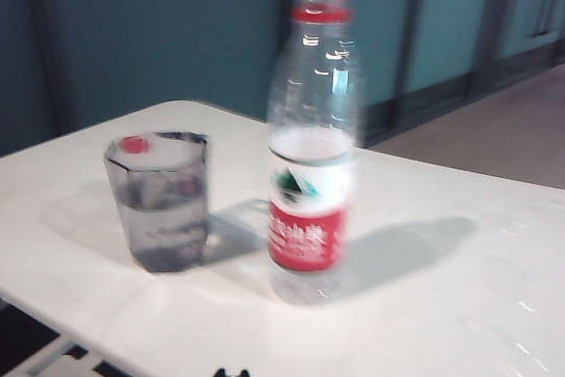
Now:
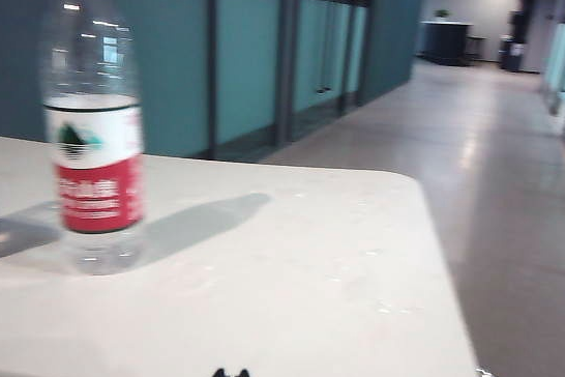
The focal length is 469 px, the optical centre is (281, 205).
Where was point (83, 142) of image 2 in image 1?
[300, 191]
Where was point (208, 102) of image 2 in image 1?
[402, 48]
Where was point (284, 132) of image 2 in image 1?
[481, 81]
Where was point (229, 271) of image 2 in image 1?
[426, 331]
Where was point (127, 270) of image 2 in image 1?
[323, 306]
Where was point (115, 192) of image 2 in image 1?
[323, 240]
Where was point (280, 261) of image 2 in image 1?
[486, 328]
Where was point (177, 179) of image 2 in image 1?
[373, 184]
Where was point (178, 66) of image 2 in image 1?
[376, 10]
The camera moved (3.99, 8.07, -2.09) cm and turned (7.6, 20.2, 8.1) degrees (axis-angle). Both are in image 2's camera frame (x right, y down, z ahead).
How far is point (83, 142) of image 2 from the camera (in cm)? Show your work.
Same point in image 1: (300, 191)
Lens distortion: small
Without the rotation = (300, 191) rotated by (-7.6, -20.2, -8.1) degrees = (132, 264)
Shift in y = 264 - 142 = 122 px
Pixels from centre = 264 - 205 = 59 px
Depth = (focal length · move down - pixels from centre · move ahead) / shift = (469 · 8.07 - 59 · (-2.09)) / 122 = (3784.83 - (-123.31)) / 122 = 3908.14 / 122 = 32.0 cm
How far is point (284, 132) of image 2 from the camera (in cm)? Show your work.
Same point in image 1: (481, 81)
Lens distortion: small
Without the rotation = (481, 81) rotated by (-7.6, -20.2, -8.1) degrees = (289, 140)
Shift in y = 140 - 132 = 8 px, too small to triangulate
Depth ≈ 381.2 cm
